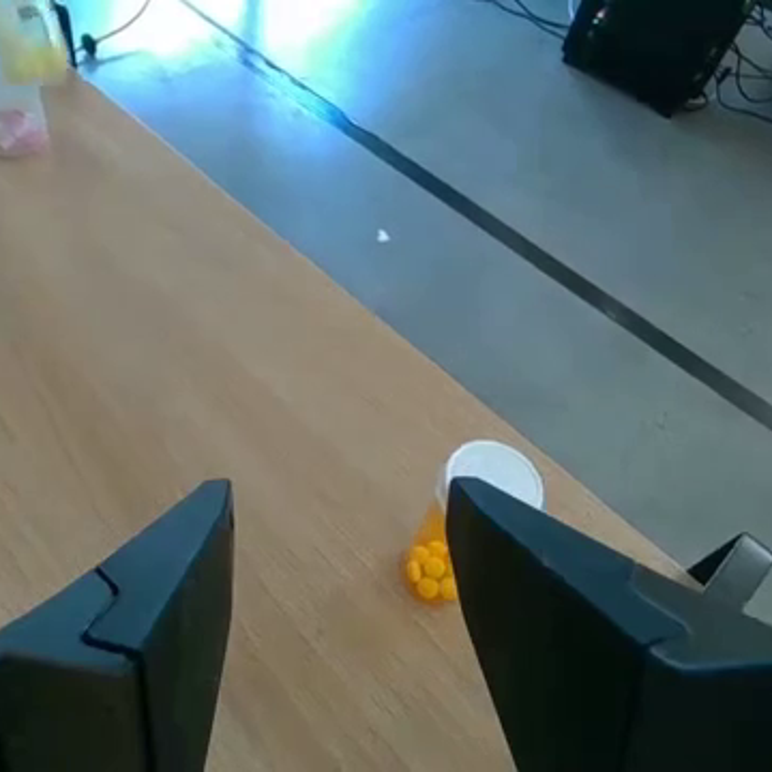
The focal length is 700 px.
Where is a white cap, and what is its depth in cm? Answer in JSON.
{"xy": [483, 459], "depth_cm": 18.4}
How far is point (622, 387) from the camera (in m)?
1.538
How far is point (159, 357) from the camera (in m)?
0.271
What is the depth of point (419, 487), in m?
0.250
